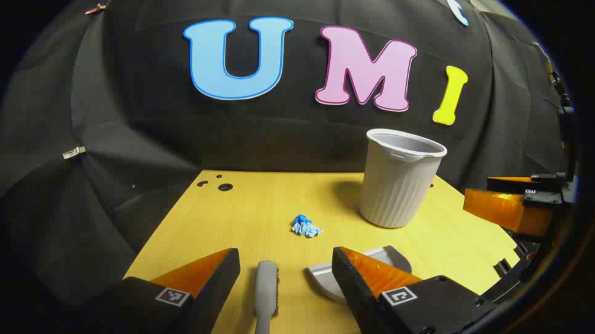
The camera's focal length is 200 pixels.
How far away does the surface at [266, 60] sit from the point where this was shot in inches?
~20.1 inches

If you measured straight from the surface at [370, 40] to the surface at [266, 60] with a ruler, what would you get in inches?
~14.2 inches

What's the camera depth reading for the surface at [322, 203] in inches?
~24.9 inches

